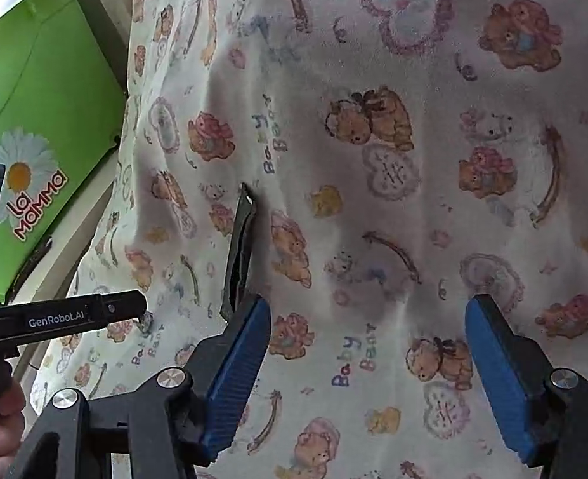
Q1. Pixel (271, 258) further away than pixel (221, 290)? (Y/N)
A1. N.

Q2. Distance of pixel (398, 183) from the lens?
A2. 0.162m.

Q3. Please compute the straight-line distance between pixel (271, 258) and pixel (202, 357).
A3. 0.141m.

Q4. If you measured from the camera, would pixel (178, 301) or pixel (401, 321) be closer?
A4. Pixel (401, 321).

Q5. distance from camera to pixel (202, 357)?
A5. 0.090m.

